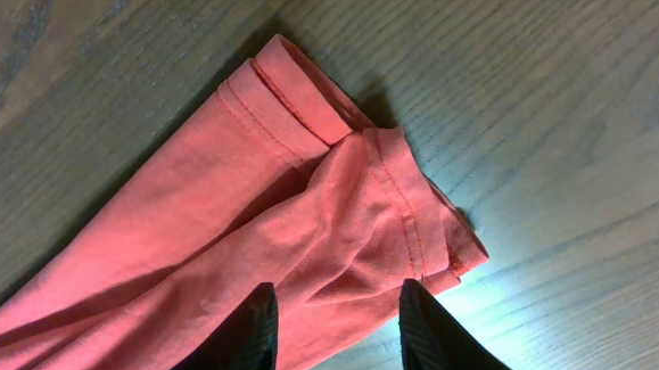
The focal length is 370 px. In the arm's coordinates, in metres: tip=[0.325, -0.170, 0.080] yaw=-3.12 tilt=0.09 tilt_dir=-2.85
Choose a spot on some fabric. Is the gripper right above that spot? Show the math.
Fabric: pixel (282, 197)
Where the gripper would land: (322, 185)
Offset right in the image ≈ -0.018 m
Offset up in the image ≈ -0.012 m
Image right, in the arm's axes = (cos(yaw), sin(yaw)) = (cos(-3.12), sin(-3.12)) = (-1.000, -0.022)
Image up, in the arm's axes = (-sin(yaw), cos(yaw)) = (0.022, -1.000)
Move = offset right × image right + offset up × image up = -0.018 × (-1.000, -0.022) + (-0.012) × (0.022, -1.000) = (0.018, 0.012) m
New position = tip + move = (0.325, -0.170) + (0.018, 0.012) = (0.343, -0.158) m
Length of the move = √(0.018² + 0.012²) = 0.022 m
Lined up (within 0.02 m)? 0.022 ≥ 0.02, so no
